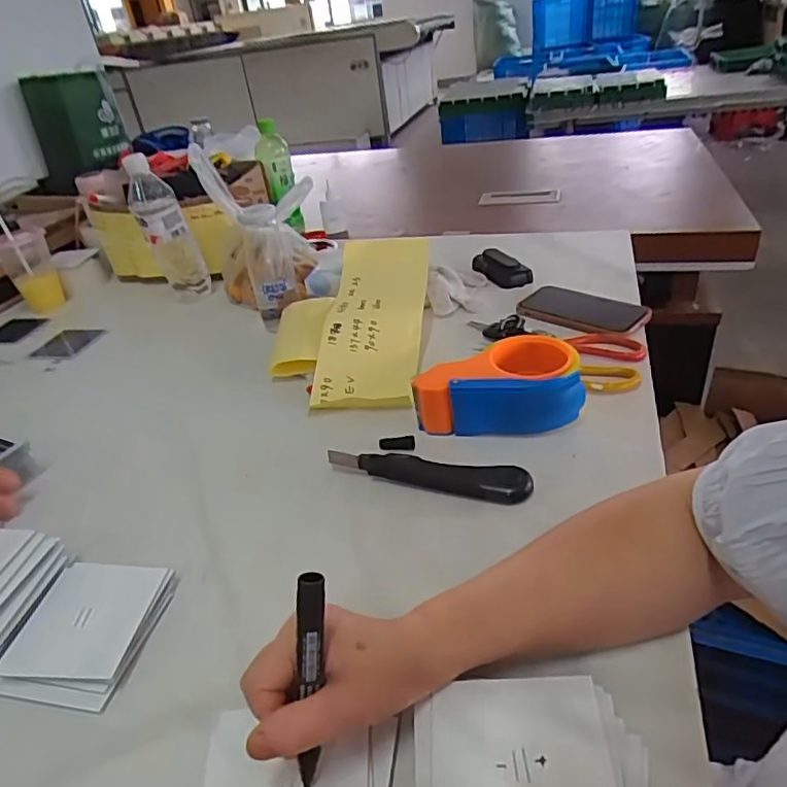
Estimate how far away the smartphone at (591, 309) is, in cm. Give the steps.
Opposite edges: (523, 298), (643, 326)
Physical size across the line of sight ≈ 15.4 cm
Size in the image = √((643 − 523)² + (326 − 298)²) = 123 px
Focal length ≈ 580 px
Distance from the camera = focal length × physical size ÷ size in the image = 580 × 15.4 ÷ 123 = 72.6 cm
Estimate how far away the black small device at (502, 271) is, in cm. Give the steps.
Opposite edges: (476, 254), (528, 284)
Physical size across the line of sight ≈ 8.8 cm
Size in the image = √((528 − 476)² + (284 − 254)²) = 60 px
Distance from the camera = focal length × physical size ÷ size in the image = 580 × 8.8 ÷ 60 = 85.1 cm
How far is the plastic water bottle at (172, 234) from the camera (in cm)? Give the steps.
Opposite edges: (128, 154), (199, 294)
Physical size across the line of sight ≈ 23.8 cm
Size in the image = √((199 − 128)² + (294 − 154)²) = 157 px
Distance from the camera = focal length × physical size ÷ size in the image = 580 × 23.8 ÷ 157 = 87.9 cm
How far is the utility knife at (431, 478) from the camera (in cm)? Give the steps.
Opposite edges: (329, 463), (534, 485)
Physical size across the line of sight ≈ 18.2 cm
Size in the image = √((534 − 329)² + (485 − 463)²) = 206 px
Distance from the camera = focal length × physical size ÷ size in the image = 580 × 18.2 ÷ 206 = 51.2 cm
